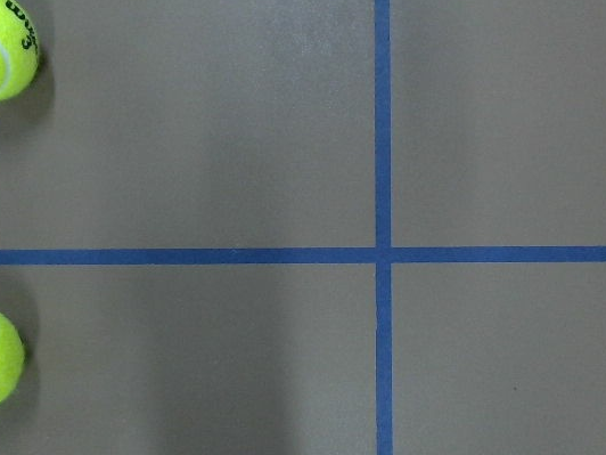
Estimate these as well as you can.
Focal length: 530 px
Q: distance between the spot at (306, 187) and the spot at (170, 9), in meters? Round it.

The real-world distance between the spot at (306, 187) and the spot at (170, 9) is approximately 0.15 m.

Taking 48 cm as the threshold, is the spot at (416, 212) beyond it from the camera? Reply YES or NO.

NO

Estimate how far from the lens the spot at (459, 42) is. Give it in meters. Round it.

The z-distance from the camera to the spot at (459, 42) is 0.34 m.

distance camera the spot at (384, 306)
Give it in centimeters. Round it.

The spot at (384, 306) has a depth from the camera of 34 cm.

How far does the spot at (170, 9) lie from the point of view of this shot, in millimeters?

From the viewpoint of this photo, the spot at (170, 9) is 348 mm away.

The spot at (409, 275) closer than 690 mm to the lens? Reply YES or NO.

YES

